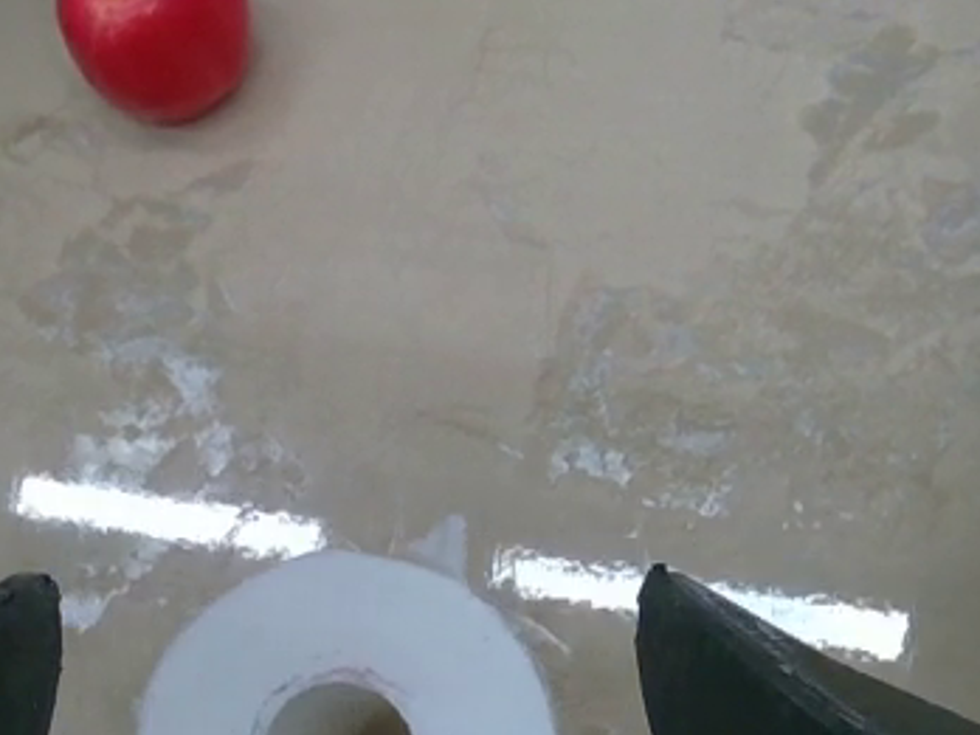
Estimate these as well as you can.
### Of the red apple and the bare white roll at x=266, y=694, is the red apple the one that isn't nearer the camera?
Yes.

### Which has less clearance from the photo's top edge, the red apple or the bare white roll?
The red apple.

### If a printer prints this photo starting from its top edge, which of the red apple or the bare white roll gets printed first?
The red apple.

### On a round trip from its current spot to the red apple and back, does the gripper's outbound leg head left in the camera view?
Yes.

